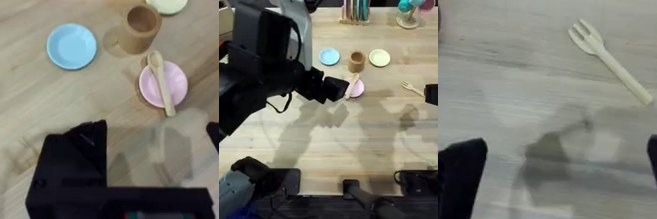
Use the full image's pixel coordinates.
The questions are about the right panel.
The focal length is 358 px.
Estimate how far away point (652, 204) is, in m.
0.367
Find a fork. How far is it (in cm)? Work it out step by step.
Position in the image: (611, 60)
Endpoints: (573, 24), (652, 102)
Apparent span = √((652 − 573)² + (102 − 24)²) = 111 px
Actual span ≈ 11.4 cm
Distance = focal length × actual span ÷ apparent span = 358 × 11.4 ÷ 111 = 36.8 cm
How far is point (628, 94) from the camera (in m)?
0.369
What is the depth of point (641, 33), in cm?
36.9
